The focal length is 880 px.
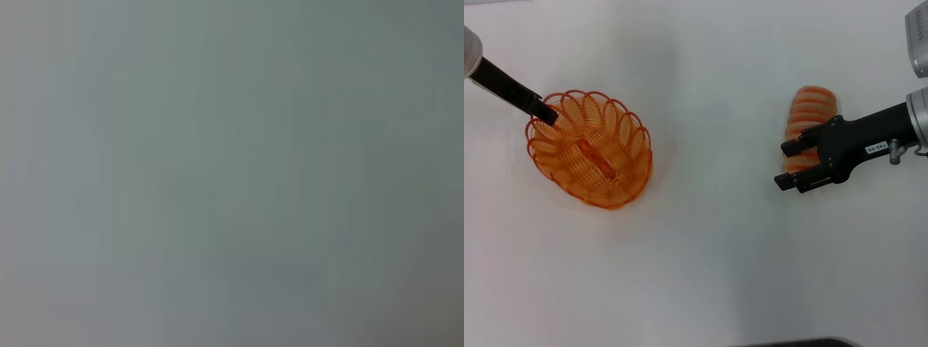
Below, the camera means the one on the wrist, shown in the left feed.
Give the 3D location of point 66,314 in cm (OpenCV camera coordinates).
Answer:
(-4.2, 3.6, 22.6)

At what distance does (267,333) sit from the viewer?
227mm

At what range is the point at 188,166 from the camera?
0.786 ft

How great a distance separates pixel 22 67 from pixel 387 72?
103mm

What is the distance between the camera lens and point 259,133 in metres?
0.244

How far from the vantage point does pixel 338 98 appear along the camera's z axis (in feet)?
0.817

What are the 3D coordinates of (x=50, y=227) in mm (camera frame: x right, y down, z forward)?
(-48, 14, 232)

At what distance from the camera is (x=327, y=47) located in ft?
0.832

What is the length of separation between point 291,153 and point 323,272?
0.034 meters

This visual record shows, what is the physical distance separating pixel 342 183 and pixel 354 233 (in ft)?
0.046

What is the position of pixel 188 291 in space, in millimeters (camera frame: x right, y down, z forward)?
(-11, 30, 229)

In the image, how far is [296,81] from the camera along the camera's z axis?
25.0 cm

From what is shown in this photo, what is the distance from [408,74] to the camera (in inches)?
9.94

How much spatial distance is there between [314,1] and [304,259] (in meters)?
0.077

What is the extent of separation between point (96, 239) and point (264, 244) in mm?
44

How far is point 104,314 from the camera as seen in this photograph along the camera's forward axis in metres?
0.226

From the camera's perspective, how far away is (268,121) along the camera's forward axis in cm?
24.5
